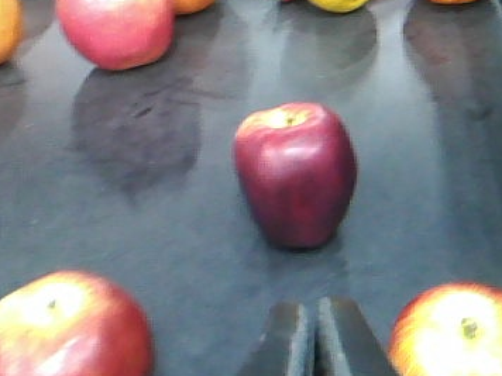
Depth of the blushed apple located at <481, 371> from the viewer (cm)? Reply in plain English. Its depth is about 27.5 centimetres.
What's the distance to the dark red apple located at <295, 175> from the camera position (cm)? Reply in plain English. Close to 39.2 centimetres.
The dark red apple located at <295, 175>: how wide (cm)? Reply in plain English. About 6.9 centimetres, judging by the image.
